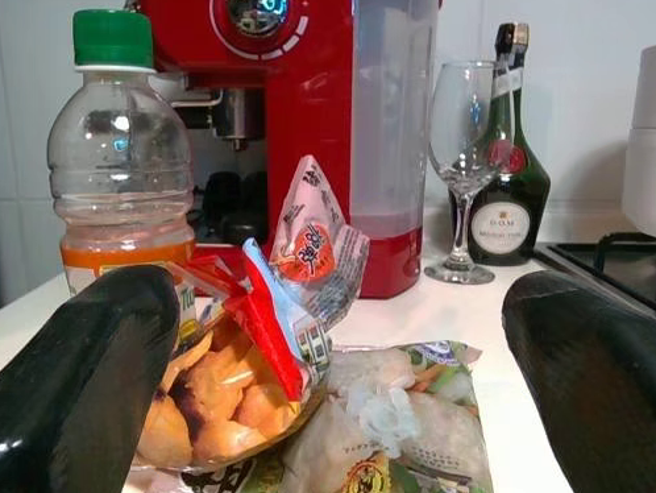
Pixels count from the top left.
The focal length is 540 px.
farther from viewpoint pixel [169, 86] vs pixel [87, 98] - Pixel [169, 86]
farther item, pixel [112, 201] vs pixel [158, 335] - Pixel [112, 201]
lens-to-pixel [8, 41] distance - 633 millimeters
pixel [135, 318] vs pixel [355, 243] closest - Pixel [135, 318]
